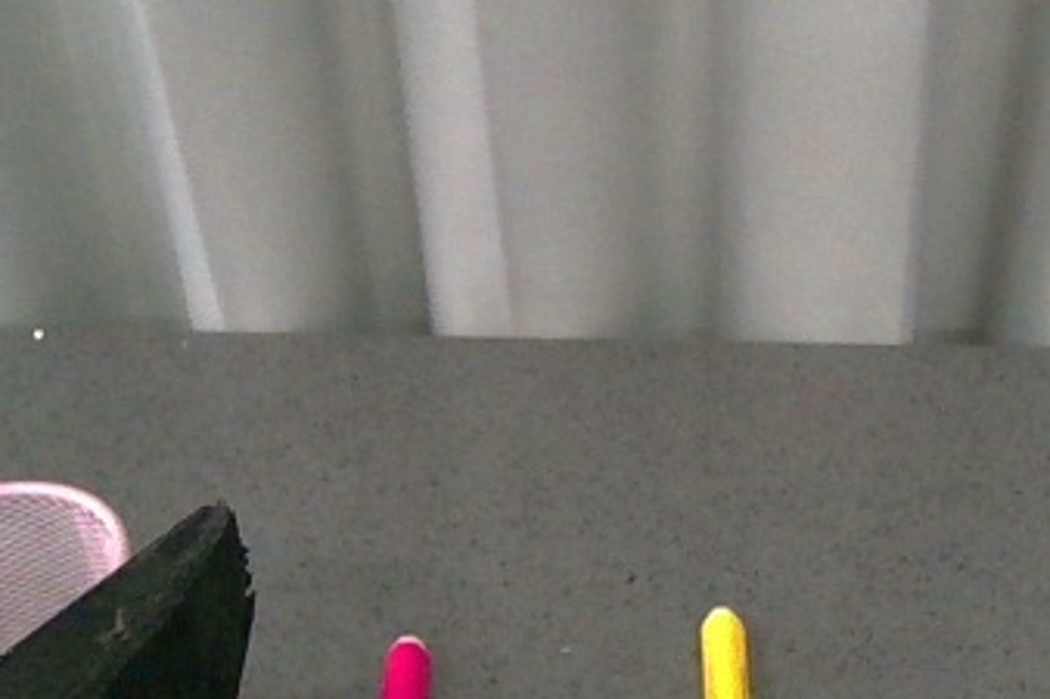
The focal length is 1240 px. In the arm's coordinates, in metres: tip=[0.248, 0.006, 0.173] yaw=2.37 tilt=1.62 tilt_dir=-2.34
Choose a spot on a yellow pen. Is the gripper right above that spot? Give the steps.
Yellow pen: pixel (728, 663)
Spot straight below the gripper: below the image
Offset right in the image: about 0.018 m
Offset up in the image: about 0.252 m
Image right, in the arm's axes = (cos(yaw), sin(yaw)) = (cos(2.37), sin(2.37)) = (-0.717, 0.697)
Image up, in the arm's axes = (-sin(yaw), cos(yaw)) = (-0.697, -0.717)
Move = offset right * image right + offset up * image up = 0.018 * (-0.717, 0.697) + 0.252 * (-0.697, -0.717) = (-0.189, -0.168) m
Goal = tip + move = (0.248, 0.006) + (-0.189, -0.168) = (0.059, -0.162) m
Distance to move = sqrt((-0.189)^2 + (-0.168)^2) = 0.253 m
Lined up (within 0.02 m)? 0.253 >= 0.02, so no
